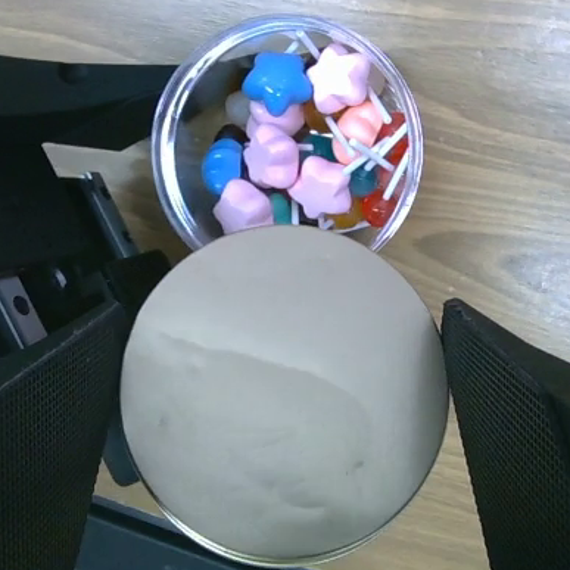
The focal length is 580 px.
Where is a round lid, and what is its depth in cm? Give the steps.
Pixel: (286, 389)
Edges: (121, 394), (447, 394)
Size in the image = 447 - 121 = 326 px
True size ~ 7.6 cm
Distance from the camera = focal length * true size / size in the image = 580 * 7.6 / 326 = 13.5 cm
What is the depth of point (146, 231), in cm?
26.5
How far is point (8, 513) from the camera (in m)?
0.088
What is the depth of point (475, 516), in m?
0.270
